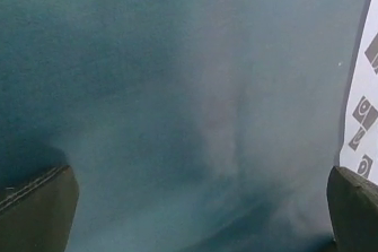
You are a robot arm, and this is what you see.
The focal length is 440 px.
How far forward of the tool tip is the placemat near (129,18), along the tool axis?
Answer: 1.1 inches
Which side would I find the placemat near (129,18) on relative to my fingers, left or right?
Answer: left
